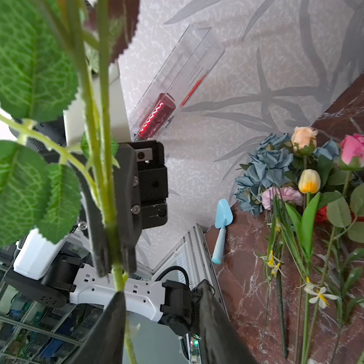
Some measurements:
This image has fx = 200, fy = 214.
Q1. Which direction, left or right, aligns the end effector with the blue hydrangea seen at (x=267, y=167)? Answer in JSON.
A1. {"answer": "right"}

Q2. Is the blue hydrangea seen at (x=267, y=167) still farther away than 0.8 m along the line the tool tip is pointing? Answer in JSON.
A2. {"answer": false}

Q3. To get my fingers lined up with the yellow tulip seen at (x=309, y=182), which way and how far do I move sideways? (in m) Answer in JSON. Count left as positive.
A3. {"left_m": -0.275}

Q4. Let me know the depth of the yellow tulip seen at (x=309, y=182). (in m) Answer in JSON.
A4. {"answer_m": 0.382}

